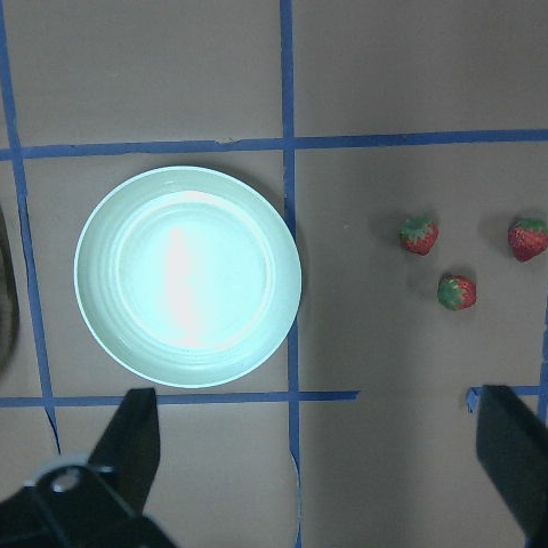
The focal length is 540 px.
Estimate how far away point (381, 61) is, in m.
0.439
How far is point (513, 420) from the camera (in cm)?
12.4
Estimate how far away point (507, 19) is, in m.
0.431
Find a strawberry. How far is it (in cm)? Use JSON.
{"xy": [526, 234], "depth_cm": 44.6}
